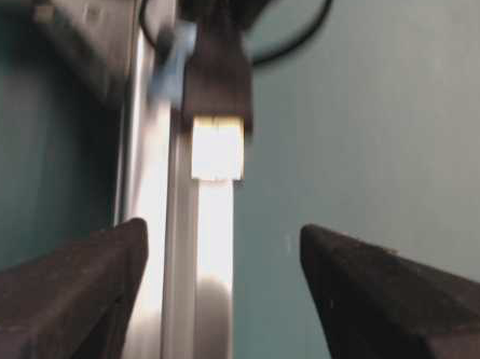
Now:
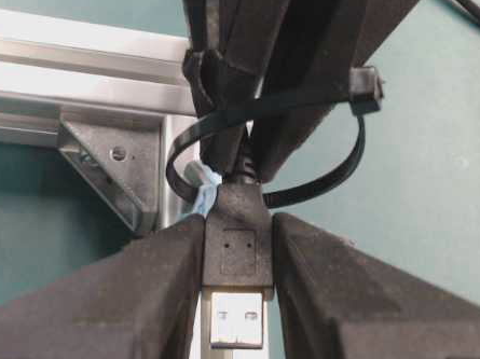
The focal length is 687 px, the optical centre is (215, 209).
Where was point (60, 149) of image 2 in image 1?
[35, 6]
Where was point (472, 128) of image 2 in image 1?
[449, 32]
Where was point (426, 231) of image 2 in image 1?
[396, 125]
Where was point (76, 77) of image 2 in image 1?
out of view
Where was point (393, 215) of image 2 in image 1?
[364, 107]
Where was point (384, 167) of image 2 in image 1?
[359, 61]
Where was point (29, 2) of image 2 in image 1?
out of view
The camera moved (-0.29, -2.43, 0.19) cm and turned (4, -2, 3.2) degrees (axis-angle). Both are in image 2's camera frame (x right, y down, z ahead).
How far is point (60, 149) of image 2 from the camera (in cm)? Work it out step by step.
In image 1: (35, 6)
Lens distortion: small
Corrected for the turn = (35, 6) rotated by (-4, 2, -3.2) degrees = (54, 68)
Shift in y = 68 - 149 = -81 px
Pixels from centre = 68 - 209 = -141 px
Depth = (focal length * move down - pixels from centre * move ahead) / shift = (687 * (-2.43) - (-141) * 0.19) / (-81) = (-1669.41 - (-26.79)) / (-81) = -1642.62 / (-81) = 20.3 cm
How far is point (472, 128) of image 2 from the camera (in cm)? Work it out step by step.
In image 1: (449, 32)
Lens distortion: small
Corrected for the turn = (449, 32) rotated by (-4, 2, -3.2) degrees = (463, 67)
Shift in y = 67 - 128 = -61 px
Pixels from centre = 67 - 209 = -142 px
Depth = (focal length * move down - pixels from centre * move ahead) / shift = (687 * (-2.43) - (-142) * 0.19) / (-61) = (-1669.41 - (-26.98)) / (-61) = -1642.43 / (-61) = 26.9 cm
